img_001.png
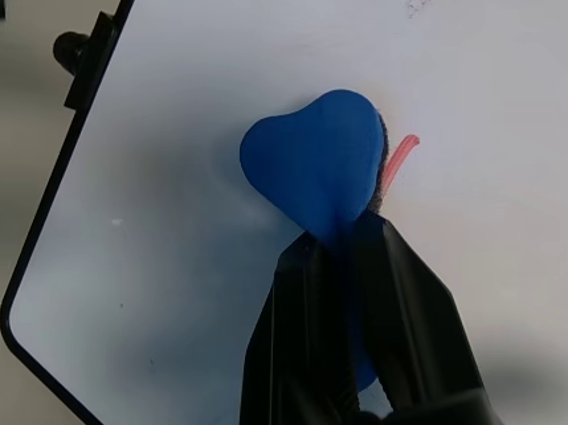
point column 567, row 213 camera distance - 13.0 cm.
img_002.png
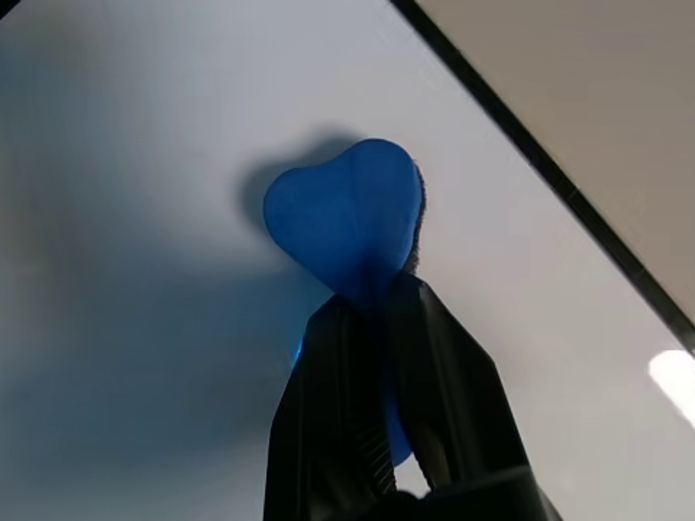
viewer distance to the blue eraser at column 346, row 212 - 12.9 cm.
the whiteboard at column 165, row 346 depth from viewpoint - 16.3 cm.
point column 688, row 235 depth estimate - 14.9 cm.
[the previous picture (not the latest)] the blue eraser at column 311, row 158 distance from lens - 12.6 cm.
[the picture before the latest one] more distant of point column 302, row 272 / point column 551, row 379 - Point column 551, row 379.
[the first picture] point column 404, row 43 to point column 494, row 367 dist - 9.3 cm.
